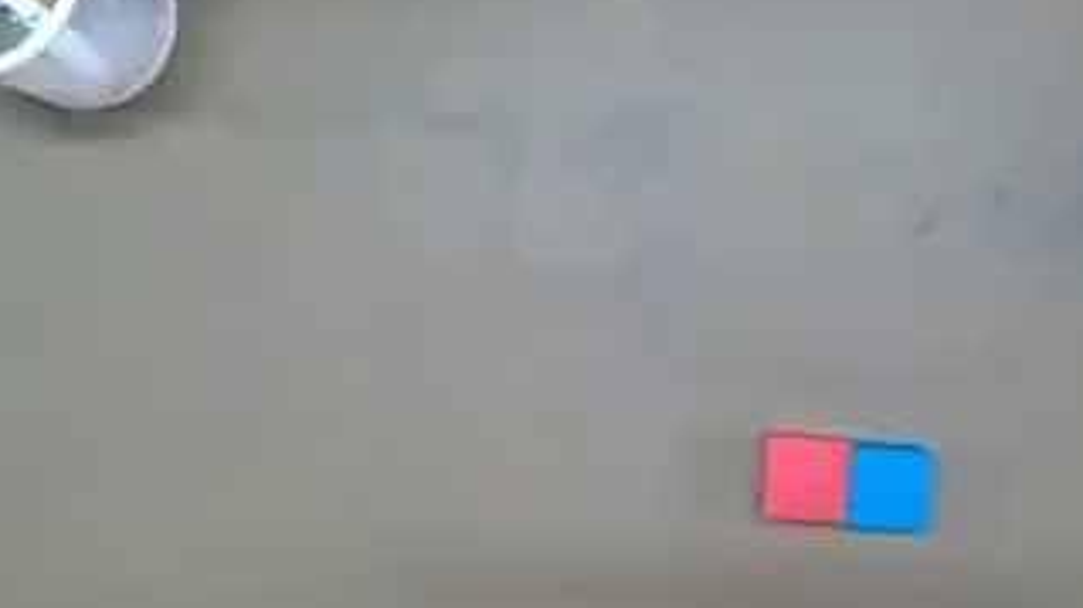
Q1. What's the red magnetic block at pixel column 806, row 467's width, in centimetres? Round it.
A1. 4 cm

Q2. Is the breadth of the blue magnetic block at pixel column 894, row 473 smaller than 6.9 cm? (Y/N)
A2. Y

